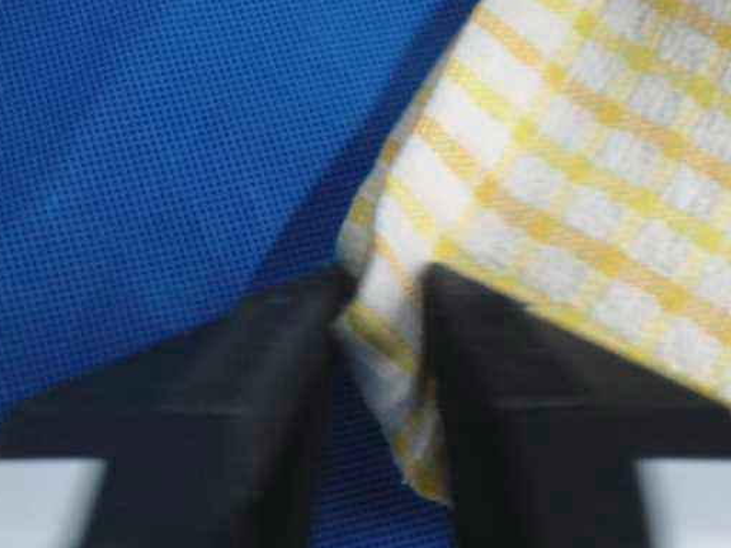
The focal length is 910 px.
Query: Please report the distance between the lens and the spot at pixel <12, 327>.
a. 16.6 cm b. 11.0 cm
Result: a
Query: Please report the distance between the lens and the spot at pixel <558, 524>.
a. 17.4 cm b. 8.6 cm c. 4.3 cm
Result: b
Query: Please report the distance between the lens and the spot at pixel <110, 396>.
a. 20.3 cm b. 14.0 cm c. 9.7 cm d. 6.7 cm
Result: c
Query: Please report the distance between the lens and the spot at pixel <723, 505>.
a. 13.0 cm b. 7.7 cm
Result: b
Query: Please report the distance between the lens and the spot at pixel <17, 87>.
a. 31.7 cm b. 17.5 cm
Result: b
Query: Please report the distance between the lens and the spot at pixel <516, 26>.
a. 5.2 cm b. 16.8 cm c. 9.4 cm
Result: b
